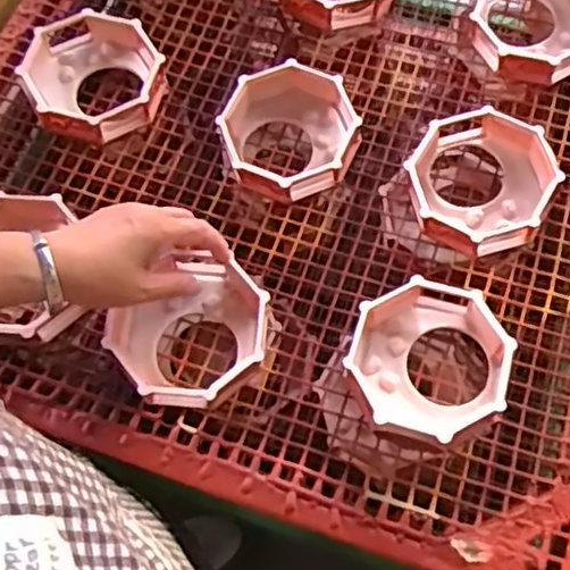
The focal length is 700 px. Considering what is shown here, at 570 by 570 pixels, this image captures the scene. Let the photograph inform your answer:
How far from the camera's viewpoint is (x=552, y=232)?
0.573 meters

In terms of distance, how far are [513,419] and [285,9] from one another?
0.438 m

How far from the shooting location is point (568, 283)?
0.558m

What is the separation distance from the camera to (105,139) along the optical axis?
64.5 centimetres

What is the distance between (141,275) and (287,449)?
174 millimetres

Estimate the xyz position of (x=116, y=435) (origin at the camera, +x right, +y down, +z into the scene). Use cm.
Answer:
(-12.6, 11.2, 54.5)

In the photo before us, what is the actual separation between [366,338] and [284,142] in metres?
0.219

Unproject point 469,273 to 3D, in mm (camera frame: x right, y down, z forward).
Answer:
(153, -10, 570)

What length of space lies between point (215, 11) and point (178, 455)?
17.09 inches

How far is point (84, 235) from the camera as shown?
48.8 centimetres

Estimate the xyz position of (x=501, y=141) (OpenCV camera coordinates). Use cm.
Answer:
(18.9, -12.5, 59.0)

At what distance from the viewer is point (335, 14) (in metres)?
0.663

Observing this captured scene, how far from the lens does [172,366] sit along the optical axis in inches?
22.45

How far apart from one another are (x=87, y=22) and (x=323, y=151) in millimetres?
262

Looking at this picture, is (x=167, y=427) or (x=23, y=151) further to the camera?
(x=23, y=151)

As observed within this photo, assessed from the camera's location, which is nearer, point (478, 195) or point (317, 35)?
point (478, 195)

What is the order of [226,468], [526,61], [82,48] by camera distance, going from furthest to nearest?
1. [82,48]
2. [526,61]
3. [226,468]

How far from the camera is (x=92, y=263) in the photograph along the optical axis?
479mm

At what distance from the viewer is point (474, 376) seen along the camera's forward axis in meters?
0.578

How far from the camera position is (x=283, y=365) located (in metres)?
0.575

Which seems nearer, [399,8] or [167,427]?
[167,427]

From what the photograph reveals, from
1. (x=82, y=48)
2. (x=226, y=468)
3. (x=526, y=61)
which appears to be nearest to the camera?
(x=226, y=468)

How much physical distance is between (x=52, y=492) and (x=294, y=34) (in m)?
0.538
